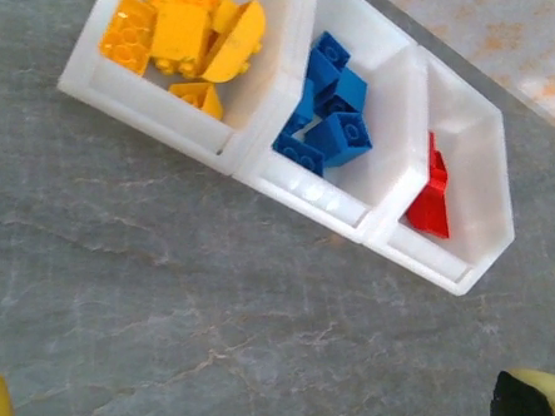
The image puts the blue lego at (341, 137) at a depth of 0.378 m.
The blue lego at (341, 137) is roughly 0.043 m across.
